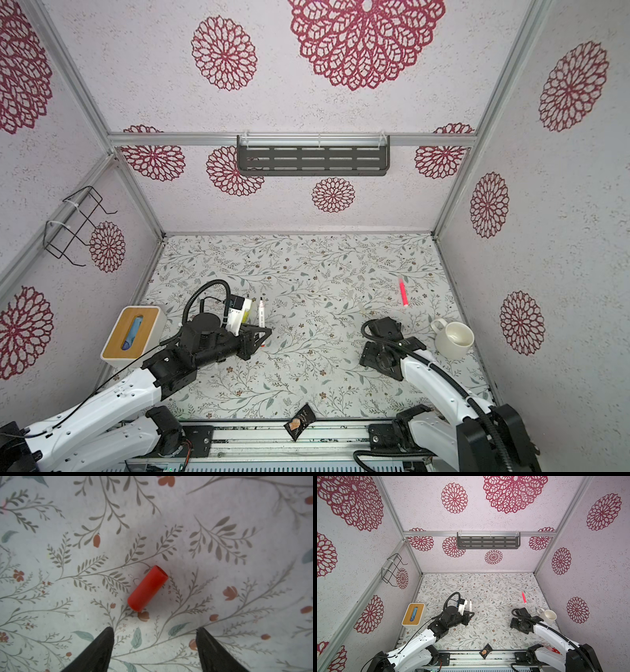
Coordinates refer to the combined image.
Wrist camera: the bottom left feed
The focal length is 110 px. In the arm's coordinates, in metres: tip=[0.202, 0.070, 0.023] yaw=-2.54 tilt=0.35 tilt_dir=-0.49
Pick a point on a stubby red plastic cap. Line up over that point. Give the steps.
Stubby red plastic cap: at (147, 588)
Where the gripper would land: (156, 623)
Error right in the picture ~ -0.007 m
Error up in the picture ~ 0.035 m
Picture right, in the arm's axes = (cos(yaw), sin(yaw)) = (cos(-2.54), sin(-2.54)) = (-0.824, -0.566)
Picture up, in the arm's axes = (-sin(yaw), cos(yaw)) = (0.566, -0.824)
Move = error right * picture right + error up * picture up = -0.007 * (-0.824, -0.566) + 0.035 * (0.566, -0.824) = (0.026, -0.025) m
New position = tip + move = (0.202, 0.070) + (0.026, -0.025) = (0.228, 0.045) m
Length of the move = sqrt(0.026**2 + (-0.025)**2) = 0.036 m
Lined up before moving (within 0.02 m)? 0.036 >= 0.02, so no
